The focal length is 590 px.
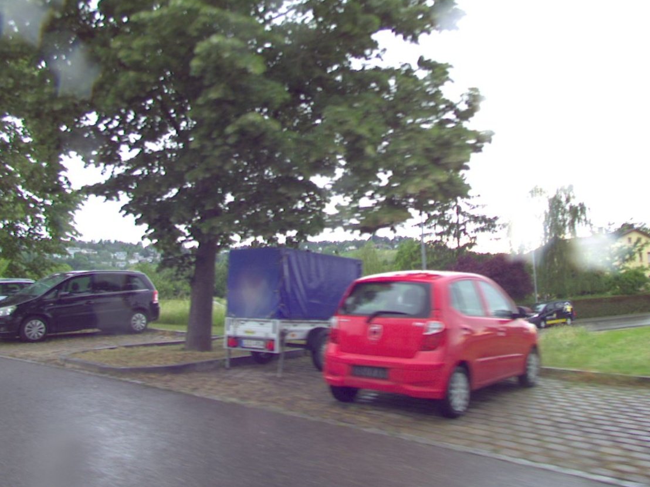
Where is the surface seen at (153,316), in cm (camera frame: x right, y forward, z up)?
(-453, 1531, -189)

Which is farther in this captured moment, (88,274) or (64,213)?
(64,213)

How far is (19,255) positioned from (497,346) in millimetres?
20768

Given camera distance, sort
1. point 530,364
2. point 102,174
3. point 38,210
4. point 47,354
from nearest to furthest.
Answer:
point 530,364
point 102,174
point 47,354
point 38,210

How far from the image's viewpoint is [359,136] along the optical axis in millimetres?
8012

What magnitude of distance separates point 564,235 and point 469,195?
146ft

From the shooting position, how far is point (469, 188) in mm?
10252

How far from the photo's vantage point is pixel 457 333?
6.08m

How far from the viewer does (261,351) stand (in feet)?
28.4

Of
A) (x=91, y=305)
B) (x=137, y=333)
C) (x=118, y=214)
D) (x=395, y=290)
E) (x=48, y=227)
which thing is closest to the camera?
(x=395, y=290)

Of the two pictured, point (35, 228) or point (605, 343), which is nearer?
point (605, 343)

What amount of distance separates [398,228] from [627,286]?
5078 centimetres

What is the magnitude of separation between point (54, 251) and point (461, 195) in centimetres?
1677

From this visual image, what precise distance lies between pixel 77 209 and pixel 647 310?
1937 inches

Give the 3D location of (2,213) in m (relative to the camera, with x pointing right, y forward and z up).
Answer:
(-10.90, 19.58, 1.00)

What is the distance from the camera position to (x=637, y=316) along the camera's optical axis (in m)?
51.3

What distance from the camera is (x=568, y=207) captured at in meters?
51.4

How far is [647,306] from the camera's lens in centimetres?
5195

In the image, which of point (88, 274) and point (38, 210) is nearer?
point (88, 274)

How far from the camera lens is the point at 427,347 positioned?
5957 mm

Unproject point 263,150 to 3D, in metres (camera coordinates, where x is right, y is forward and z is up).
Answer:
(-0.76, 7.32, 1.13)

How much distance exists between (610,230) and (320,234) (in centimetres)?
5485

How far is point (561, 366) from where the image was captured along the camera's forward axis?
30.1 ft
